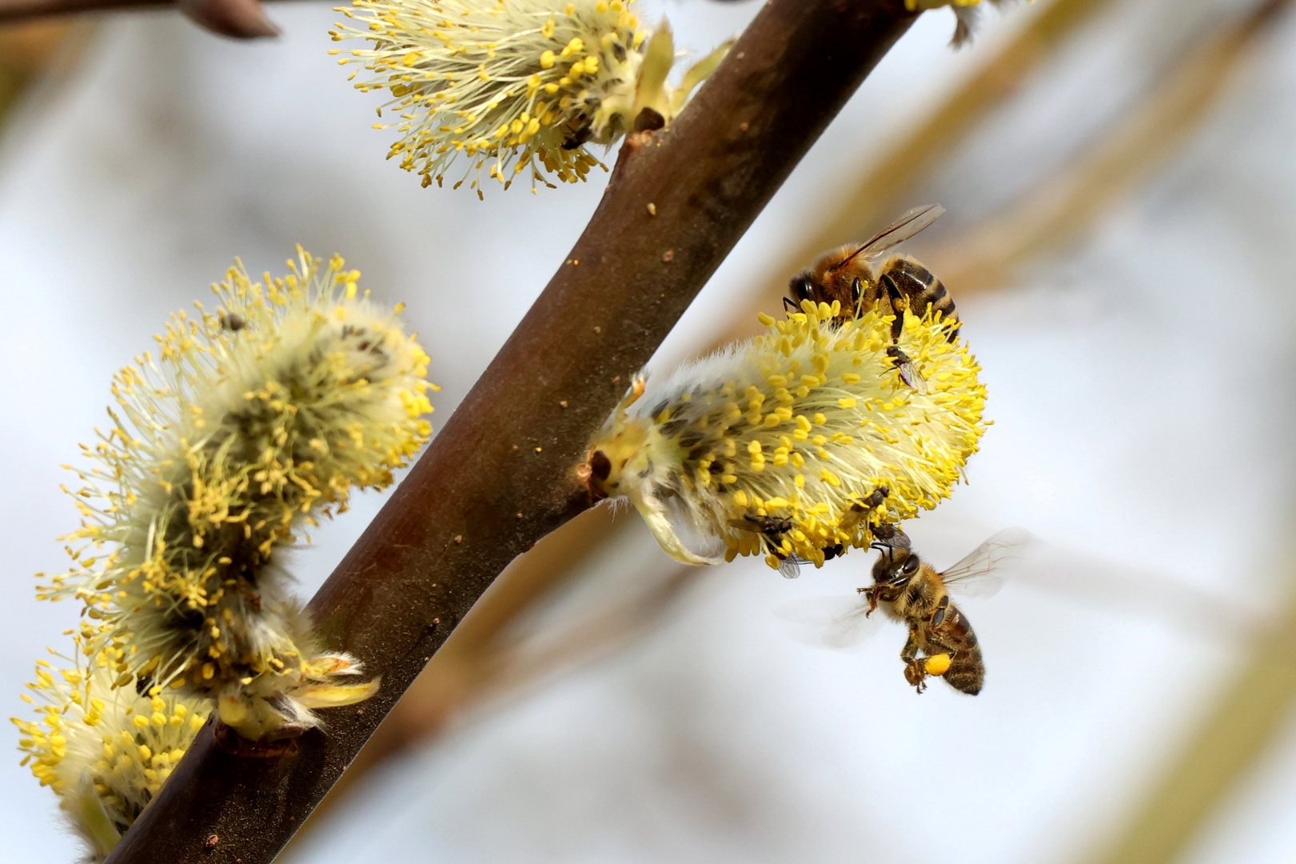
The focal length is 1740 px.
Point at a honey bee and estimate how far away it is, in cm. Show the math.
Location: (880, 282)
Endpoints: (788, 290), (928, 270)
Size in pixels = √((928 − 788)² + (290 − 270)²) = 141 px
Actual size ≈ 1.2 cm
Depth = focal length × actual size ÷ size in pixels = 1740 × 1.2 ÷ 141 = 14.8 cm
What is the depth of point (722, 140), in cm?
11.5
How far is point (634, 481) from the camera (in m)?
0.12
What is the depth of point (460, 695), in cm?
19.9
